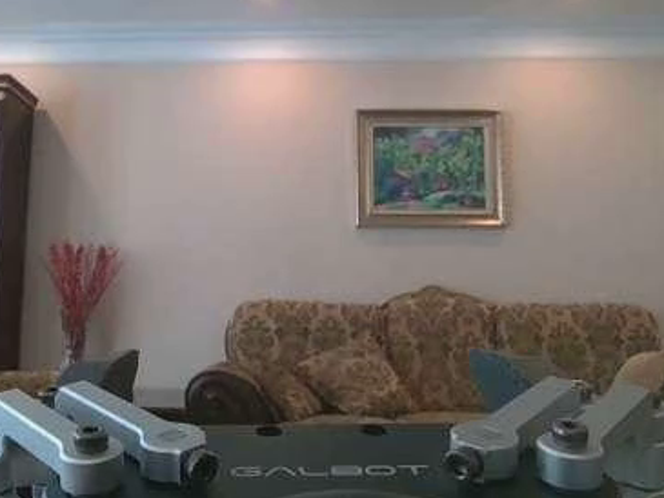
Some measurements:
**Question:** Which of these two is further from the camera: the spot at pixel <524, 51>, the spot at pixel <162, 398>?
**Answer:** the spot at pixel <524, 51>

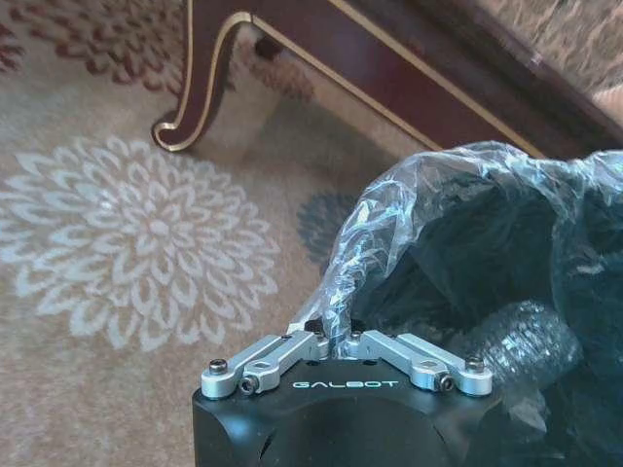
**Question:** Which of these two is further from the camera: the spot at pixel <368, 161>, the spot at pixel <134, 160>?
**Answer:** the spot at pixel <368, 161>

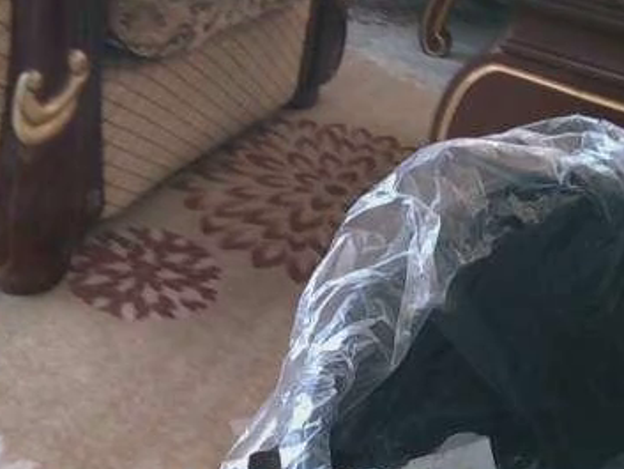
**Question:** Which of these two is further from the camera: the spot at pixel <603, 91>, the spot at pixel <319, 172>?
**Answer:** the spot at pixel <319, 172>

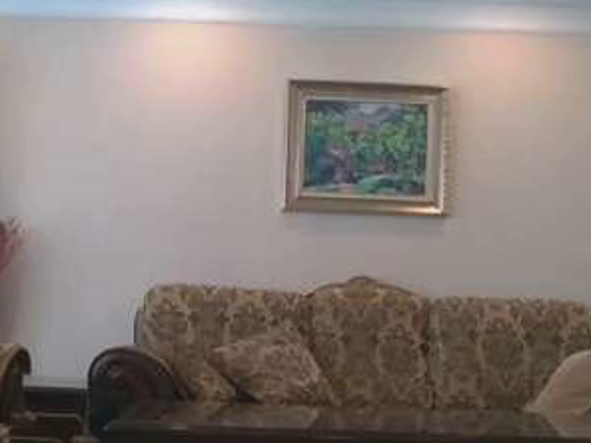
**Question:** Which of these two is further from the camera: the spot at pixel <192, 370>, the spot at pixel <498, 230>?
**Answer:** the spot at pixel <498, 230>

